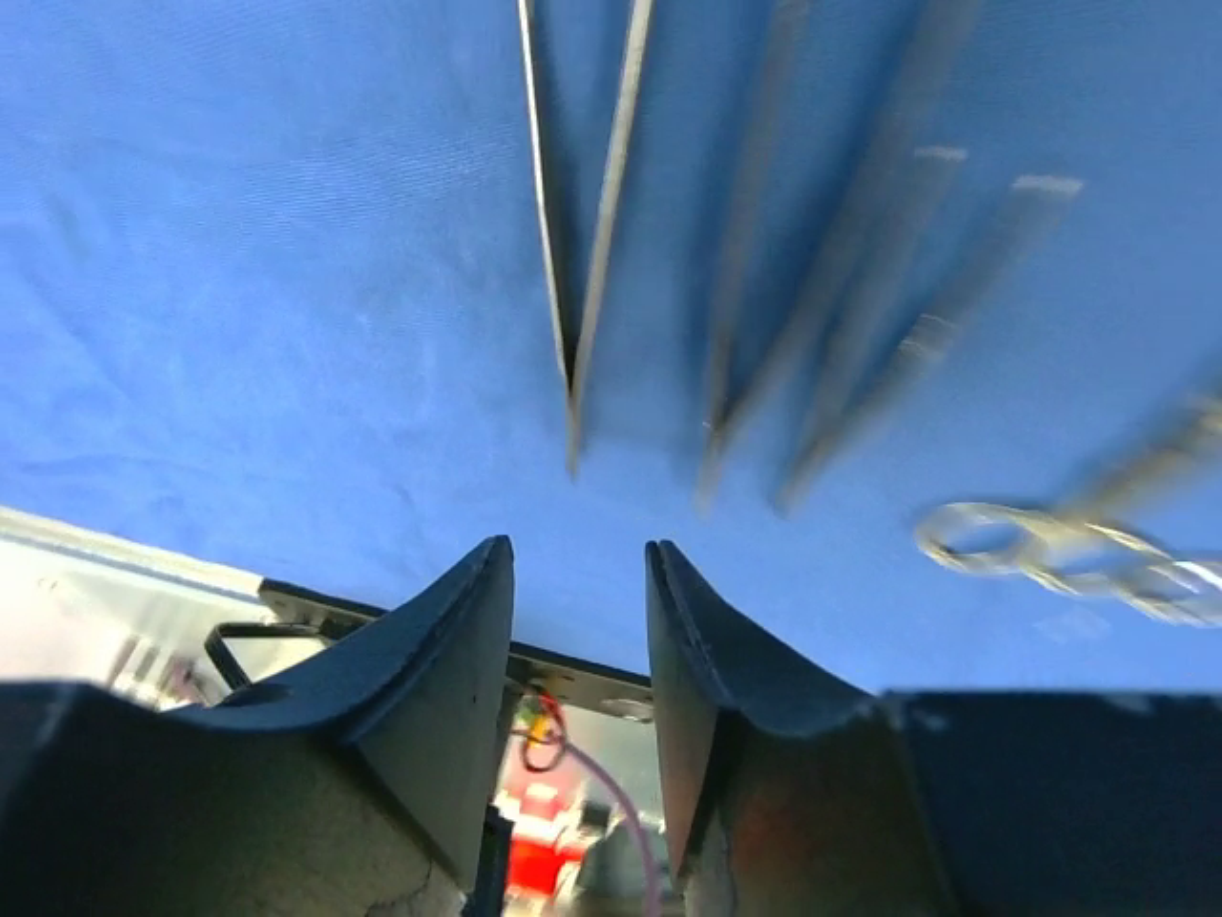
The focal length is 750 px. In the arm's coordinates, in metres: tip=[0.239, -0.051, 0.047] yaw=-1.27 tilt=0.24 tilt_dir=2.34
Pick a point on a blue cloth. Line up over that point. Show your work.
Blue cloth: pixel (277, 333)
Where the gripper would land: (620, 415)
Error right in the picture ≈ -0.080 m
Error up in the picture ≈ 0.008 m
Picture right, in the arm's axes = (cos(yaw), sin(yaw)) = (cos(-1.27), sin(-1.27)) = (0.296, -0.955)
Picture up, in the arm's axes = (-sin(yaw), cos(yaw)) = (0.955, 0.296)
Move = error right × picture right + error up × picture up = -0.080 × (0.296, -0.955) + 0.008 × (0.955, 0.296) = (-0.016, 0.079) m
Target = tip + move = (0.239, -0.051) + (-0.016, 0.079) = (0.223, 0.028) m
Distance to move = √((-0.016)² + 0.079²) = 0.081 m
Already lined up (within 0.02 m)? 0.081 ≥ 0.02, so no
